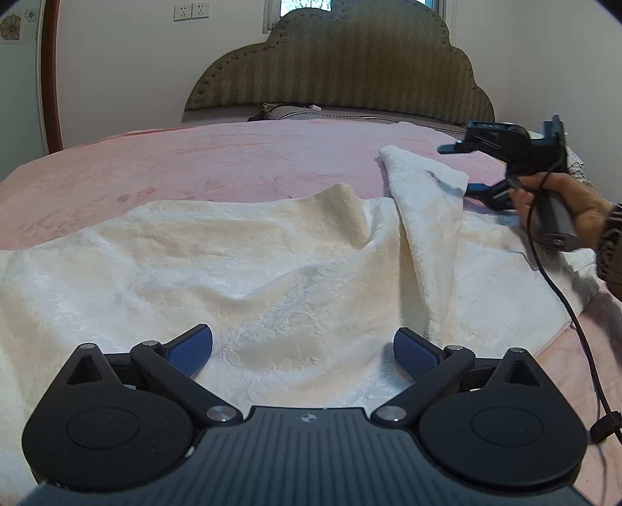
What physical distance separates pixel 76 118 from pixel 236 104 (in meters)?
0.885

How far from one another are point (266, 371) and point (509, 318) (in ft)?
0.585

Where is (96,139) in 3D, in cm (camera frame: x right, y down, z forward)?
(-109.2, -64.3, 112.3)

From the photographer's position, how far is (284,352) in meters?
0.146

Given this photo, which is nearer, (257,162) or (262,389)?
(262,389)

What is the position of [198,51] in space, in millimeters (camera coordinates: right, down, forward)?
(-520, -1017, 1058)

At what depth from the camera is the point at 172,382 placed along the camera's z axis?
0.072 metres

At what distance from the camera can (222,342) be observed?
152mm

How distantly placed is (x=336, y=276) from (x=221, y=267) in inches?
3.42

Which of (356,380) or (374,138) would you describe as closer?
(356,380)

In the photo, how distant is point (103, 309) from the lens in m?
0.162

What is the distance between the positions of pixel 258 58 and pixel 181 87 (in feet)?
1.313

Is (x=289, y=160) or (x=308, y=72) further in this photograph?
(x=308, y=72)

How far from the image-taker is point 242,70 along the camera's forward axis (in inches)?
45.43

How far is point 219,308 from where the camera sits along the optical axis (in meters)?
0.175

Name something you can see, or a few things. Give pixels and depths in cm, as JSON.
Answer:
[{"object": "pink bed", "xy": [234, 156], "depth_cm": 42.2}]

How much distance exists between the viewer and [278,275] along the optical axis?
20.6cm

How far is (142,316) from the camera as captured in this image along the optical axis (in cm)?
16.3
